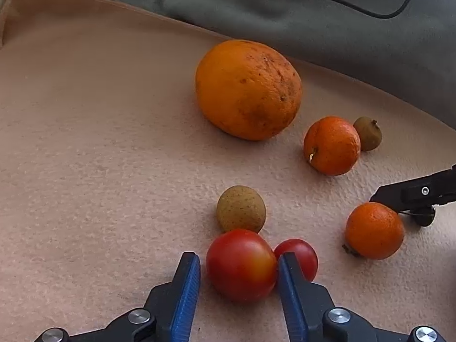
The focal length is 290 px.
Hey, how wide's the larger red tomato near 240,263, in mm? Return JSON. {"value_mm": 29}
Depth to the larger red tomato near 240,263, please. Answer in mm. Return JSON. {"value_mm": 116}
